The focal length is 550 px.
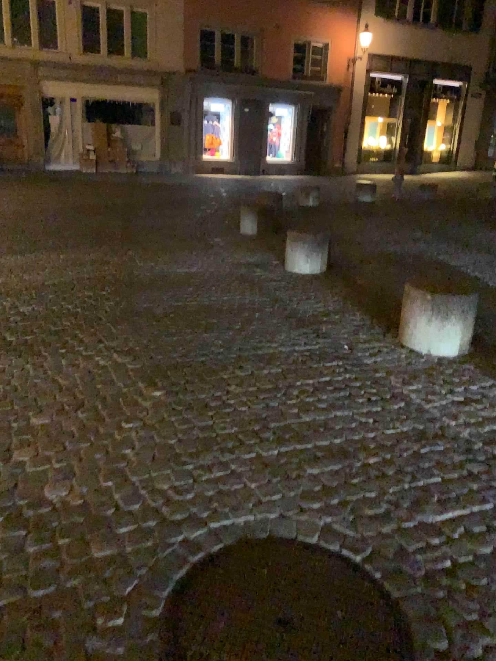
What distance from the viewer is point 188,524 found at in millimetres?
2010

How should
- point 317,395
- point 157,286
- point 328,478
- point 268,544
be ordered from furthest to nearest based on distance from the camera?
point 157,286
point 317,395
point 328,478
point 268,544

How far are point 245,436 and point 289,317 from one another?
1.85 metres

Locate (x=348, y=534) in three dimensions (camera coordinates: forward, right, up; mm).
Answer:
(2014, 375, -779)

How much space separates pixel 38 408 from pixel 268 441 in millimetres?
1191

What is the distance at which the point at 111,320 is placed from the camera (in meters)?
4.03

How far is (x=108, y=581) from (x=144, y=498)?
42cm

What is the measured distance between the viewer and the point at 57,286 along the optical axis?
474cm

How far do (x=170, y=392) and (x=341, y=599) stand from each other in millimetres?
1532

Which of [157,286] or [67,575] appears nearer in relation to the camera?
[67,575]

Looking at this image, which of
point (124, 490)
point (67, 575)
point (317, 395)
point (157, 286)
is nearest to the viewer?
point (67, 575)

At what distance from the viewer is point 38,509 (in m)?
2.06

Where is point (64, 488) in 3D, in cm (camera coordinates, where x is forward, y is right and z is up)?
(217, -73, -66)

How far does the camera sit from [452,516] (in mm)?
2143

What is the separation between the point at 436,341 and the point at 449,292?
384 millimetres

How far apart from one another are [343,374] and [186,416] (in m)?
1.10

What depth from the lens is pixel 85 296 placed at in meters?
4.52

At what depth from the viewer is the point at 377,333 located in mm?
4129

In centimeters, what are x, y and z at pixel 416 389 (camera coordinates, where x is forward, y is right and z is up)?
(324, 100, -39)

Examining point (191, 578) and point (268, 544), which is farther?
point (268, 544)

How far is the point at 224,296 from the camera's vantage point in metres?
4.75

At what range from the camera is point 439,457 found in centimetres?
255
